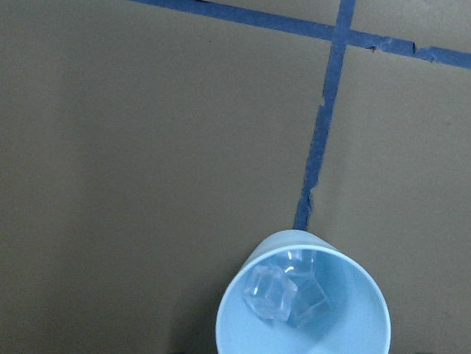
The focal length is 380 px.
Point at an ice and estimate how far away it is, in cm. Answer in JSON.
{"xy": [269, 292], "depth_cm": 24.0}
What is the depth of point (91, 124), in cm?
25.0
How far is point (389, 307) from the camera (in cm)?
24.8
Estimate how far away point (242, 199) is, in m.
0.249
